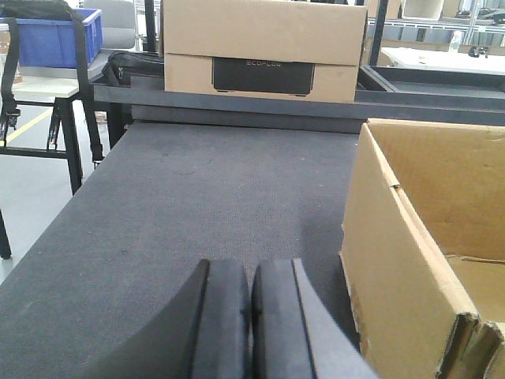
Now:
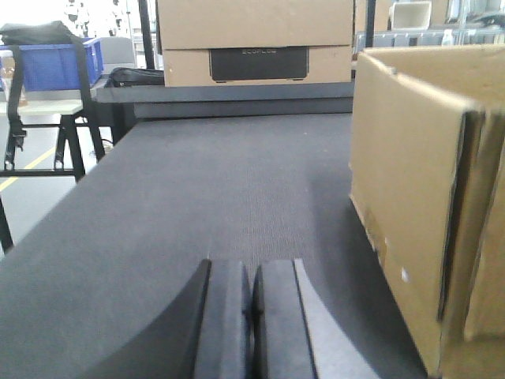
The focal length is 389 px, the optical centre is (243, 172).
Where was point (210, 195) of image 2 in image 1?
[202, 236]
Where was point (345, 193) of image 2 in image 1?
[335, 249]
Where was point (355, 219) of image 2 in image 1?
[342, 286]
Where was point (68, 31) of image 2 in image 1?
[68, 7]
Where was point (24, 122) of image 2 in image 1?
[17, 99]
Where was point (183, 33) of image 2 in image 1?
[188, 39]
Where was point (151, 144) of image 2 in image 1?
[147, 156]
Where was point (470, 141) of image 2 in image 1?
[460, 338]
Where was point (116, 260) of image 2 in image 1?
[104, 317]
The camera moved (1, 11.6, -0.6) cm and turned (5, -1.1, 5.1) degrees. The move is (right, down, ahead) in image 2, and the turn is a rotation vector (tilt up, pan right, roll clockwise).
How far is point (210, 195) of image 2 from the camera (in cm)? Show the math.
Same point in image 1: (202, 236)
Lens distortion: small
Corrected for the turn = (202, 236) rotated by (-5, 1.1, -5.1) degrees = (216, 274)
Parallax in y = 274 − 195 = 79 px
Pixels from centre = 274 − 172 = 102 px
Depth = (focal length × move down − pixels from centre × move ahead) / parallax = (389 × 11.6 − 102 × (-0.6)) / 79 = (4512.4 − (-61.2)) / 79 = 4573.6 / 79 = 57.9 cm
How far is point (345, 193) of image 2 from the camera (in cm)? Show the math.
Same point in image 1: (335, 249)
Lens distortion: small
Corrected for the turn = (335, 249) rotated by (-5, 1.1, -5.1) degrees = (353, 276)
Parallax in y = 276 − 193 = 83 px
Pixels from centre = 276 − 172 = 104 px
Depth = (focal length × move down − pixels from centre × move ahead) / parallax = (389 × 11.6 − 104 × (-0.6)) / 83 = (4512.4 − (-62.4)) / 83 = 4574.8 / 83 = 55.1 cm
